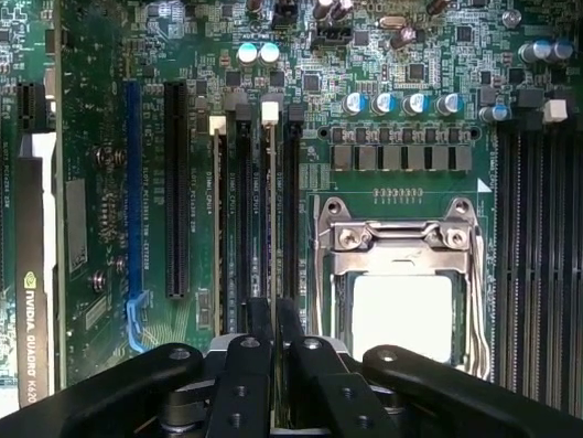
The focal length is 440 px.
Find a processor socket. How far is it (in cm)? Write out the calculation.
Location: (402, 288)
Opposite edges: (315, 287), (482, 287)
Size in the image = 482 - 315 = 167 px
True size: about 7.2 cm
Depth = focal length * true size / size in the image = 440 * 7.2 / 167 = 19.0 cm
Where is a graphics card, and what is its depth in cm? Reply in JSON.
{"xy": [35, 271], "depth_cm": 11.9}
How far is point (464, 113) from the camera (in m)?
0.19
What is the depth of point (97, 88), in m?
0.14
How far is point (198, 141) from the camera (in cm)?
18.7
